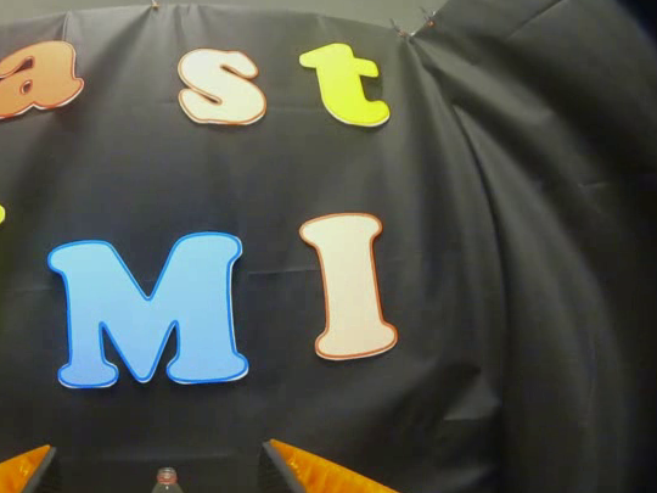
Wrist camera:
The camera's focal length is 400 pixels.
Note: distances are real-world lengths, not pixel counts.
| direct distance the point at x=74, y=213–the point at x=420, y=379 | 0.770 m |
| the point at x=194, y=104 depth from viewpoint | 0.696 m |
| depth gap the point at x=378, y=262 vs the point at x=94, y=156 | 0.178 m |
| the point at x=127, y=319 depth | 0.574 m |
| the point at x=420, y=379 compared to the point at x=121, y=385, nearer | the point at x=121, y=385 |
